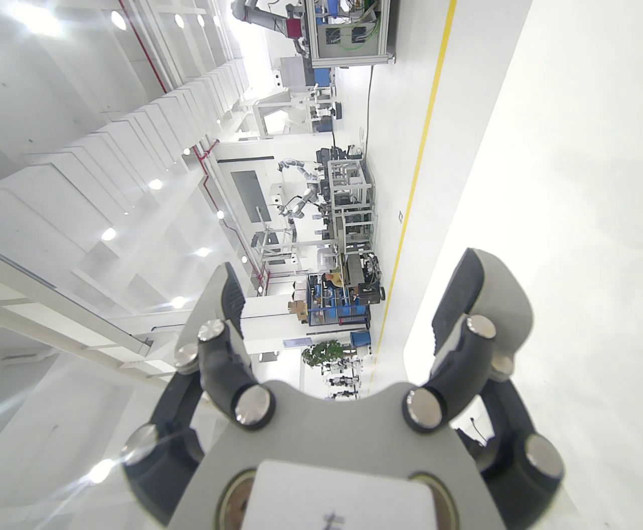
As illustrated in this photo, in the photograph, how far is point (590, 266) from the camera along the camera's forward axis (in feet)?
0.651

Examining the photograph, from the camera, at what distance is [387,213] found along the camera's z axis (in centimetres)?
334.3

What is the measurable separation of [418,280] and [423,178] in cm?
105.6

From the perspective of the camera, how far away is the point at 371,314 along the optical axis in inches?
211.80

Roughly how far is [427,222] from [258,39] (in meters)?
6.881

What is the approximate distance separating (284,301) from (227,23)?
711.4 cm

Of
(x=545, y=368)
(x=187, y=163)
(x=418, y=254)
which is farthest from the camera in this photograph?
(x=187, y=163)

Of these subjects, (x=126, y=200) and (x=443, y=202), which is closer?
(x=443, y=202)

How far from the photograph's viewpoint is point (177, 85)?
492.0 centimetres

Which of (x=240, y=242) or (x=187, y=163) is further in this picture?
(x=240, y=242)

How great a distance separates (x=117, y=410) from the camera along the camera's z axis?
4.112 meters

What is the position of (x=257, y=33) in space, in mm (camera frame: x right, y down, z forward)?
(-2088, -5387, 5628)

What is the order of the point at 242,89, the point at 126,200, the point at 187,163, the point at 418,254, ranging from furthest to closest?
the point at 242,89 > the point at 187,163 > the point at 126,200 > the point at 418,254

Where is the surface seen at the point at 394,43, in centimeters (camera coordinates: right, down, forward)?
(58.6, -221.9, 243.1)

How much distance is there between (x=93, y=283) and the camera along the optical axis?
12.335 ft

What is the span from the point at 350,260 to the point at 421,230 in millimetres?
2486

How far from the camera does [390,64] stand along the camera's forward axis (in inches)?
103.26

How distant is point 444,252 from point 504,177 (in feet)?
0.640

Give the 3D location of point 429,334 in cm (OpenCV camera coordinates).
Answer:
(22.8, 22.1, 56.9)

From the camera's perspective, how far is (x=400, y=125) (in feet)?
8.163

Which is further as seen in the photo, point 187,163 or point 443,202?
point 187,163

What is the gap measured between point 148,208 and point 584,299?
5874mm

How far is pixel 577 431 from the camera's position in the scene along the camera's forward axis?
22.0 centimetres
